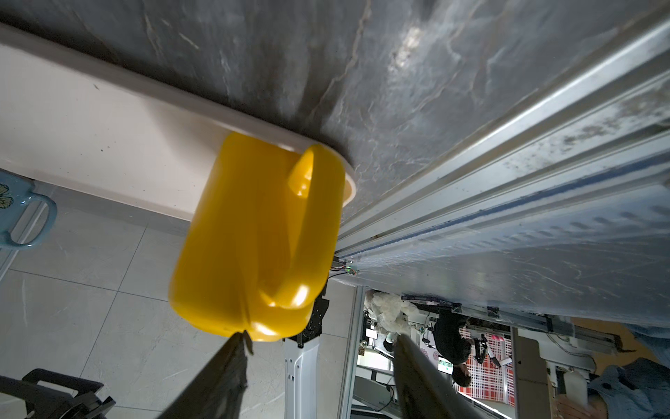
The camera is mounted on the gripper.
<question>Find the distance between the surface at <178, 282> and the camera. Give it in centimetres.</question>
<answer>11.1 cm</answer>
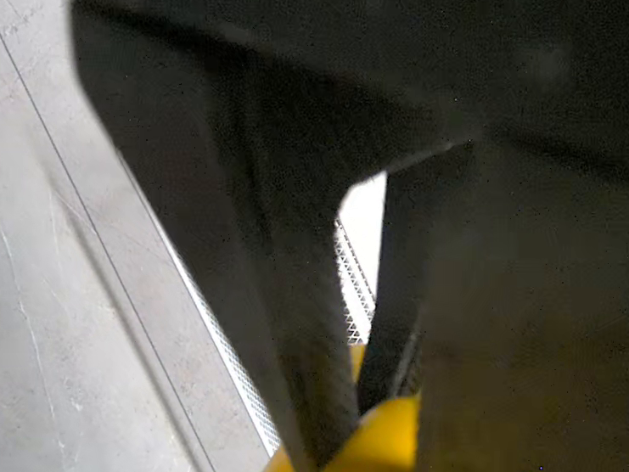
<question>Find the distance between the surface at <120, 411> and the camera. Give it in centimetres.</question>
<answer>52.8 cm</answer>
